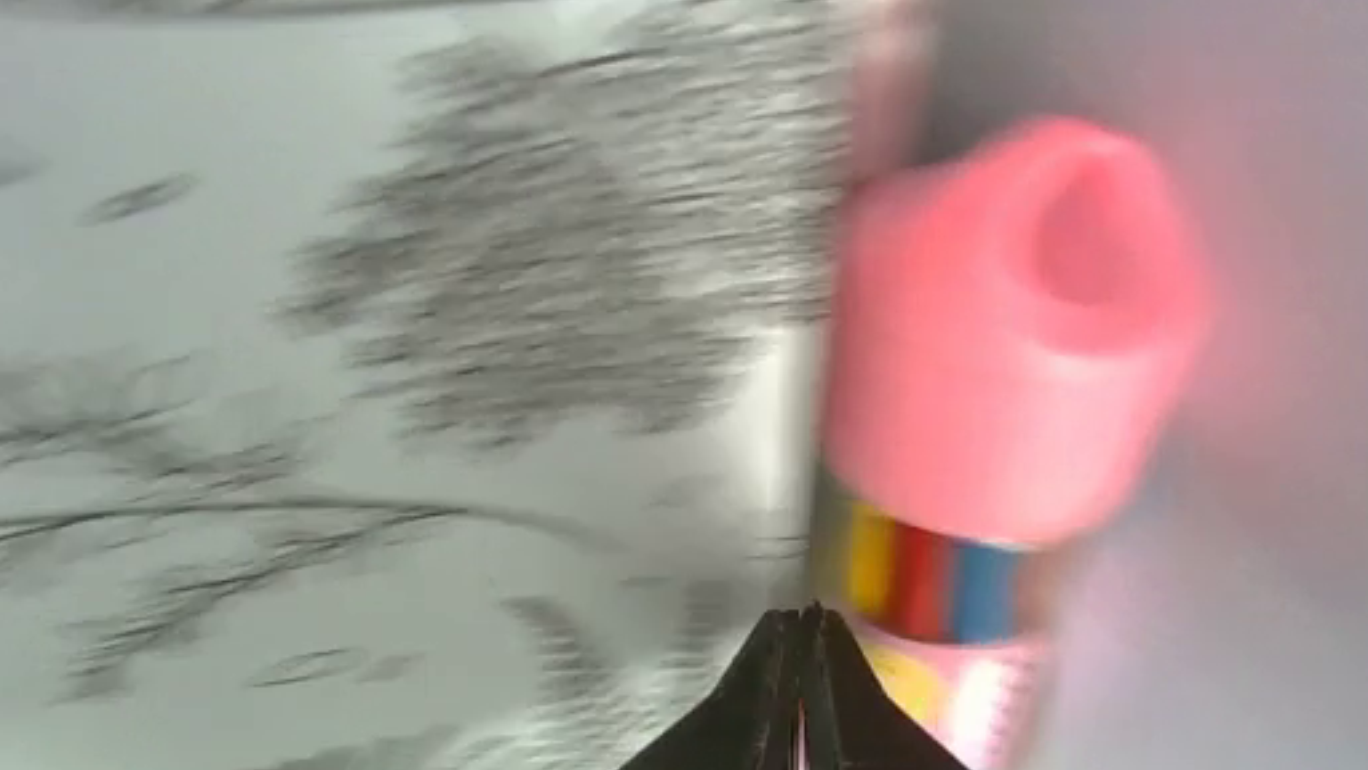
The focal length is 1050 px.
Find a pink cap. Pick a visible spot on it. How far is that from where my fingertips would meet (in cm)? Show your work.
Where the fingertips would meet: at (800, 631), depth: about 14.9 cm
Pink cap: at (1019, 311), depth: about 10.8 cm
Forward = object depth - fingertip depth = 10.8 - 14.9 = -4.1 cm
Right of the fingertips: about 2.3 cm
Down from the fingertips: about -3.8 cm
Total distance = sqrt(forward^2 + right^2 + down^2) = sqrt((-4.1)^2 + 2.3^2 + (-3.8)^2) = 6.0 cm
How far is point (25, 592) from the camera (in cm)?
8.1
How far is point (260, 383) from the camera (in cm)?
8.1
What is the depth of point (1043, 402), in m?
0.11
